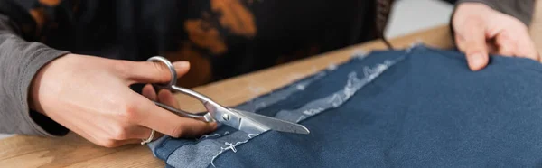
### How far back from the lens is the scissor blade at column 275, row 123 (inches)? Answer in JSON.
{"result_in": 33.0}

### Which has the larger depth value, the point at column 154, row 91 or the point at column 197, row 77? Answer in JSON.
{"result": "point at column 197, row 77"}

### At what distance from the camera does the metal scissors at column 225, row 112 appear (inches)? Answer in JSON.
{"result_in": 33.1}

